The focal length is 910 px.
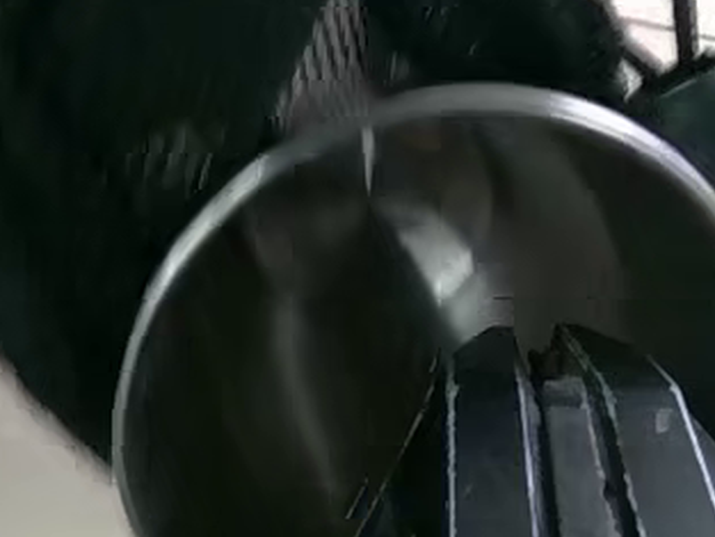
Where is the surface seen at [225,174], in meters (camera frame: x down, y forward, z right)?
(-0.010, 0.093, -0.013)

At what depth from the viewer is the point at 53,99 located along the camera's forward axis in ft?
0.29

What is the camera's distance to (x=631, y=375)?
0.08 meters

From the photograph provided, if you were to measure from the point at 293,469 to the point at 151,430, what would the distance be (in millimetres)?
17

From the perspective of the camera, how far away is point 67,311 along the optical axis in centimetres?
9.2

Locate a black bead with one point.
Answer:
[713,115]

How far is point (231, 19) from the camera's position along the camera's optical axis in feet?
0.28

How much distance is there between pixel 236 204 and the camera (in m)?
0.09

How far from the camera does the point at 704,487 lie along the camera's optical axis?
0.210ft

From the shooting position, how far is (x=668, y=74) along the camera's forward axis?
0.427ft

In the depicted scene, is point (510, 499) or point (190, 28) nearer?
point (510, 499)

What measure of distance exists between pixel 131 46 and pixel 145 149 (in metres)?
0.01

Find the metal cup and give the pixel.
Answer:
[282,375]

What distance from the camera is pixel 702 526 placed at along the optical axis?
61 millimetres

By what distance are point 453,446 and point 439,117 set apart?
0.04 meters

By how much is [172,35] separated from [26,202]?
0.071ft

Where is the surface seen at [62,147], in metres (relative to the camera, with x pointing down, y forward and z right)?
(-0.012, 0.089, -0.028)

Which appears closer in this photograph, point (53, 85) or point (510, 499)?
point (510, 499)
